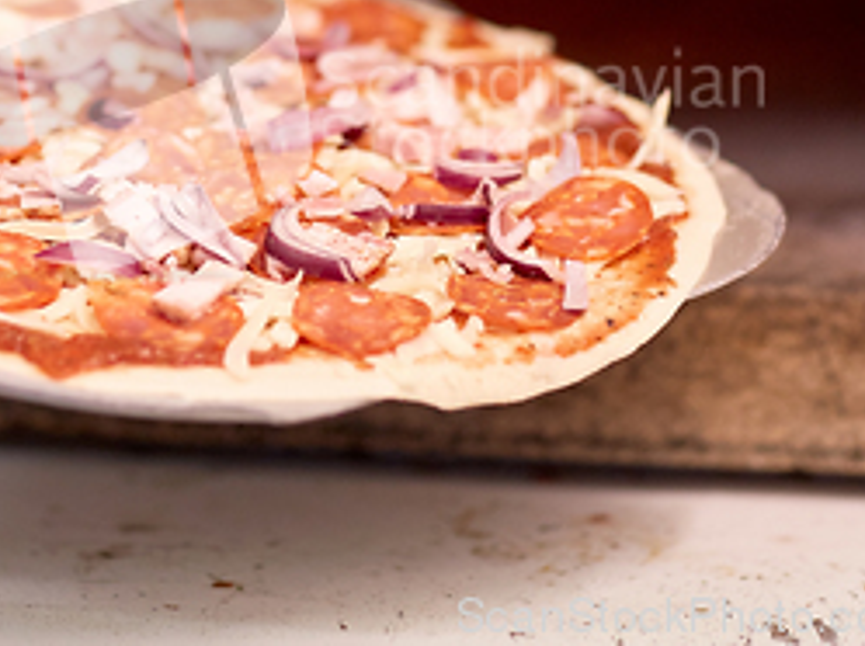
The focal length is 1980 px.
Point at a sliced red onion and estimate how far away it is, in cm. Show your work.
Location: (321, 248)
Opposite edges: (265, 230), (380, 262)
Size in pixels = sqrt((380 - 265)^2 + (262 - 230)^2) = 119 px
True size ≈ 3.4 cm
Depth = focal length * true size / size in pixels = 1980 * 3.4 / 119 = 56.6 cm
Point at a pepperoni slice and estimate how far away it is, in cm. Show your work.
Location: (158, 328)
Opposite edges: (92, 303), (227, 342)
Size in pixels = sqrt((227 - 92)^2 + (342 - 303)^2) = 141 px
True size ≈ 3.8 cm
Depth = focal length * true size / size in pixels = 1980 * 3.8 / 141 = 53.4 cm
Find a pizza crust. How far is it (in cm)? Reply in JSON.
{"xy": [237, 394], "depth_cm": 50.6}
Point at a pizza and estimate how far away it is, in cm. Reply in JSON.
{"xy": [196, 182], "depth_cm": 61.0}
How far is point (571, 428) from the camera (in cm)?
66.5
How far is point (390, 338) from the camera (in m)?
0.54
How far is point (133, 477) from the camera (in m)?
0.67
